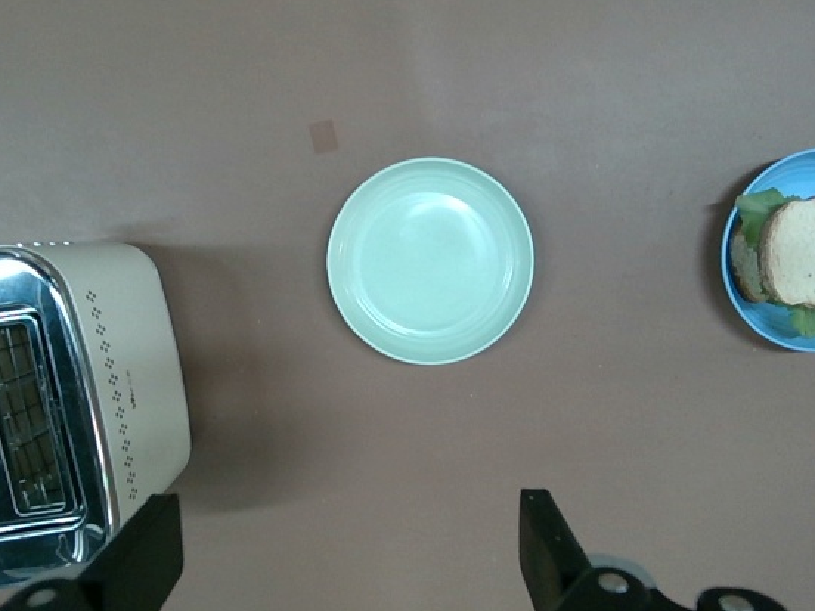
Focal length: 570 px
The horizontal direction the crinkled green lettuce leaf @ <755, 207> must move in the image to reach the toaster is left.
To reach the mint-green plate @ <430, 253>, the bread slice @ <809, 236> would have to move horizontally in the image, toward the left.
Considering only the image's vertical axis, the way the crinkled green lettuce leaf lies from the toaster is up.
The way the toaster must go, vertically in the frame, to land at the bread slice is up.
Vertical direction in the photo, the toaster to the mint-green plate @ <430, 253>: up.
